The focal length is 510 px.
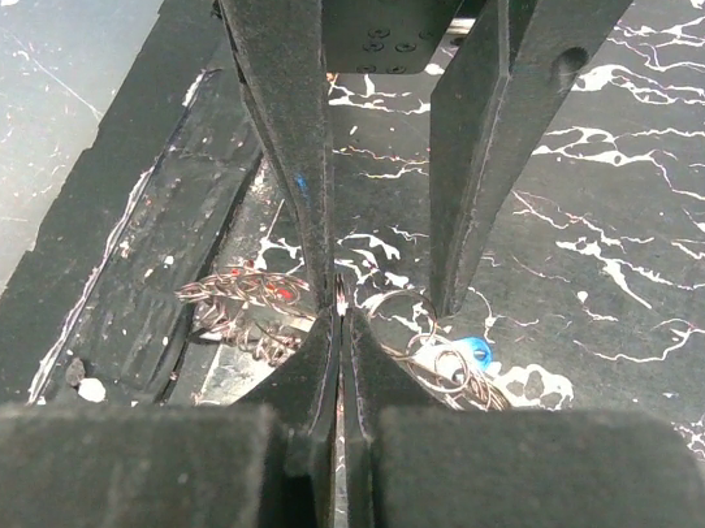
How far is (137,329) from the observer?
31.9 cm

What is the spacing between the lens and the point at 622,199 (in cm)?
32.3

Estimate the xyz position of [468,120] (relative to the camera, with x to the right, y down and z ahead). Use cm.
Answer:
(2.9, -3.5, 12.5)

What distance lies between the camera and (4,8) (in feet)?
1.323

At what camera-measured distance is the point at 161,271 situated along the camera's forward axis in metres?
0.330

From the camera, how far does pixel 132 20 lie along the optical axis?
391 mm

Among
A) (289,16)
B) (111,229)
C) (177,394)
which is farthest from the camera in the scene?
(111,229)

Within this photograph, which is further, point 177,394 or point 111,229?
point 111,229

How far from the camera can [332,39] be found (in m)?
0.143

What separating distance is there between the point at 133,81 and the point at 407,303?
0.261 meters

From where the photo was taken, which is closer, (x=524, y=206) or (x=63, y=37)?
(x=524, y=206)

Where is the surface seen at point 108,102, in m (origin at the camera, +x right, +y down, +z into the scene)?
(-0.179, -0.119, 0.368)

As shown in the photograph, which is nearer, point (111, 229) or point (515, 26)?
point (515, 26)

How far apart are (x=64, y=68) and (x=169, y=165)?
0.127 meters

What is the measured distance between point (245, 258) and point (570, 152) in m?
0.224

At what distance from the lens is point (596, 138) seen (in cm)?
33.6

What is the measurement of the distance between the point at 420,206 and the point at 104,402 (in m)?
0.229

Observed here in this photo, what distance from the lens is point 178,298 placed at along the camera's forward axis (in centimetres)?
32.4

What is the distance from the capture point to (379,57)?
153 mm

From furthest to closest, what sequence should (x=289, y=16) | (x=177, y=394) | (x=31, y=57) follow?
(x=31, y=57) > (x=177, y=394) > (x=289, y=16)

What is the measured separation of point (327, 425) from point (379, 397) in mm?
16

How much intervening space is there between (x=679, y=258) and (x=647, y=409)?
0.094 meters

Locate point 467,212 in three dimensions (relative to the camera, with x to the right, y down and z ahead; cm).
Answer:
(3.0, -1.3, 13.1)
